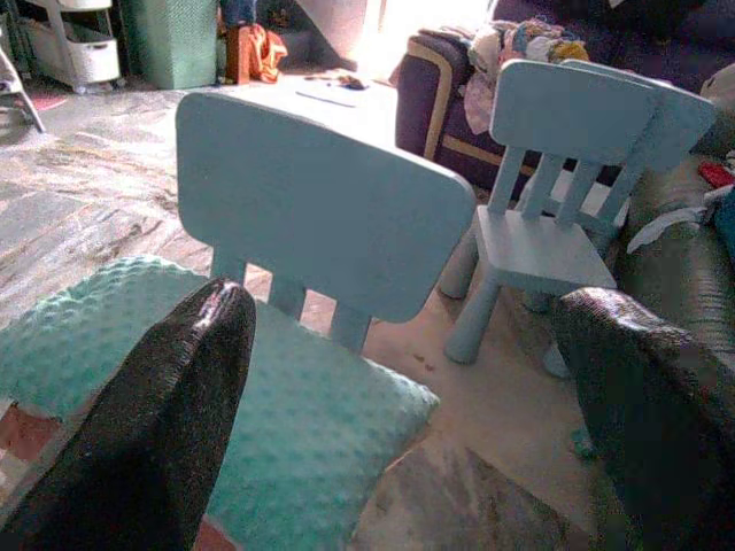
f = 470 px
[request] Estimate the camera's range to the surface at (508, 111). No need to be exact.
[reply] About 108cm.
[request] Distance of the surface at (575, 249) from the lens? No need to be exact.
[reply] About 112cm.
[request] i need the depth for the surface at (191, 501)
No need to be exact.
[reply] About 7cm.
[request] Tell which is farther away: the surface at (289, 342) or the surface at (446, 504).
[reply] The surface at (446, 504).
